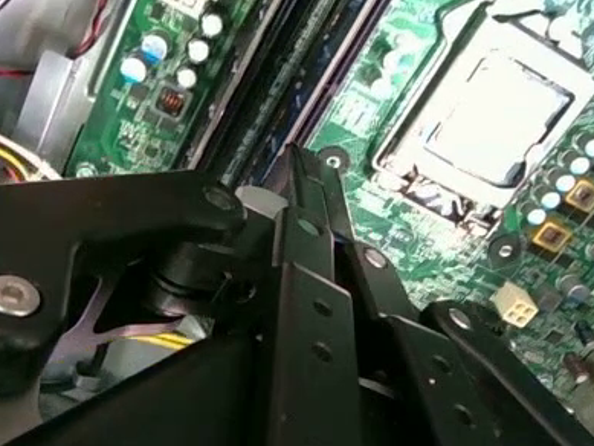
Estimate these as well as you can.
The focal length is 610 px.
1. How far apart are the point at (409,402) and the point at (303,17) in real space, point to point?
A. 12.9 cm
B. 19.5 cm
A. 12.9 cm
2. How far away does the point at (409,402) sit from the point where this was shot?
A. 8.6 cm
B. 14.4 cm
A. 8.6 cm
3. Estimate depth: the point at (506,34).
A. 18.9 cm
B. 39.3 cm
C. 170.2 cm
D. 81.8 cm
A. 18.9 cm
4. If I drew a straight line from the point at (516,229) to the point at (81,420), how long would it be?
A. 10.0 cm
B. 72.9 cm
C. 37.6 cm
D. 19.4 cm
D. 19.4 cm
